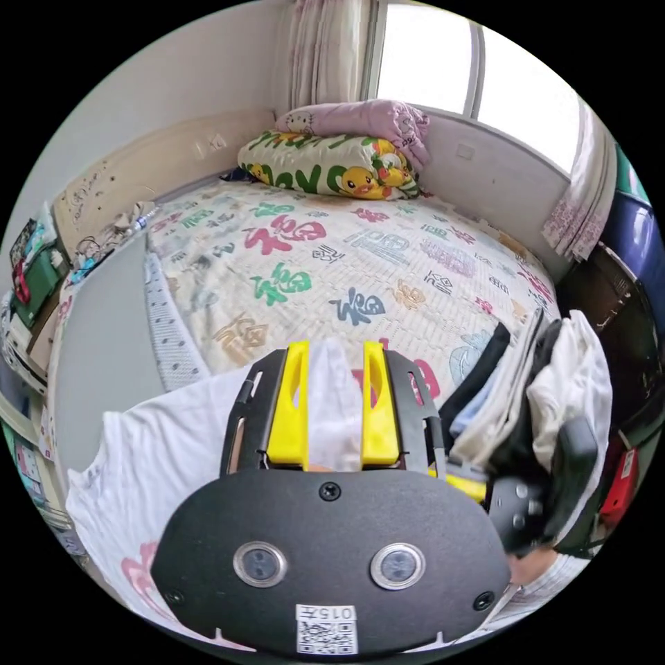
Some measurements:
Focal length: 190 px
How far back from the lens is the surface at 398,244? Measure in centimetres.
55.7
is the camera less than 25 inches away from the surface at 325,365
Yes
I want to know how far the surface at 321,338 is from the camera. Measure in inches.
13.2
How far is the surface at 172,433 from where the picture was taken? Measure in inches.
8.2
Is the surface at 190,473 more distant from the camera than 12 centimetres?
Yes
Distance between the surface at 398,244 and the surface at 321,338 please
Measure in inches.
17.1
